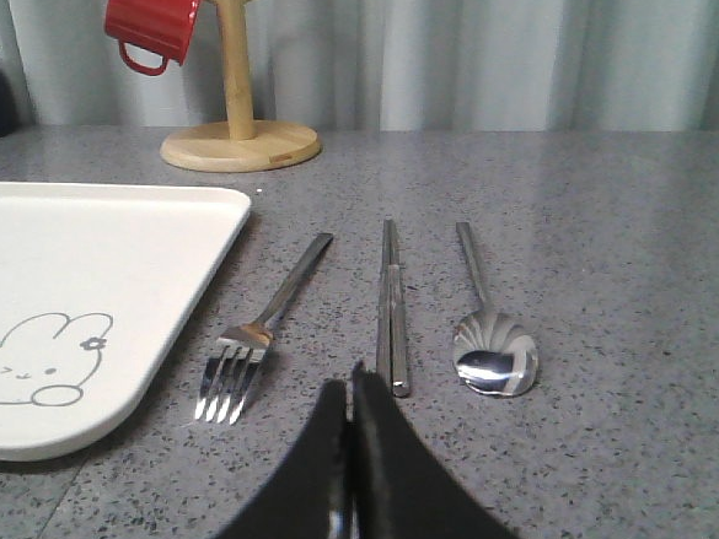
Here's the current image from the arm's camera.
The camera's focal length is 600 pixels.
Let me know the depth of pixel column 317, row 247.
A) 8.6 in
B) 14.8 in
B) 14.8 in
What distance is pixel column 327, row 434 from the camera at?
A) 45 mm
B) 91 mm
B) 91 mm
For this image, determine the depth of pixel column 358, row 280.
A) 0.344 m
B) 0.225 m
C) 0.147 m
A) 0.344 m
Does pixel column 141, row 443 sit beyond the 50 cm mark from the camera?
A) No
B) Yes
A) No
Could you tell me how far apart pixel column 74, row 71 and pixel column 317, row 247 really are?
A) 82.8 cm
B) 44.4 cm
B) 44.4 cm
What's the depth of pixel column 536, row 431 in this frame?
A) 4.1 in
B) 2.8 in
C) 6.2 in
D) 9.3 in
D) 9.3 in
